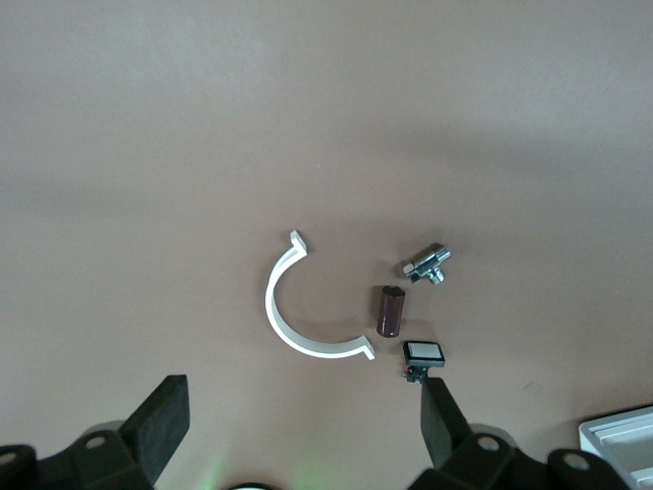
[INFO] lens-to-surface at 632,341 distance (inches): 21.7
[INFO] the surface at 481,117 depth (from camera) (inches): 17.1
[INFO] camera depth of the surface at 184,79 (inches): 16.2
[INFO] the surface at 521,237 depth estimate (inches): 19.2
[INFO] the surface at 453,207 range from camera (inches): 18.5
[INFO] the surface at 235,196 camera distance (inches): 18.1
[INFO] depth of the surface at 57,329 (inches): 20.5
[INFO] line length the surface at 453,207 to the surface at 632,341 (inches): 13.4
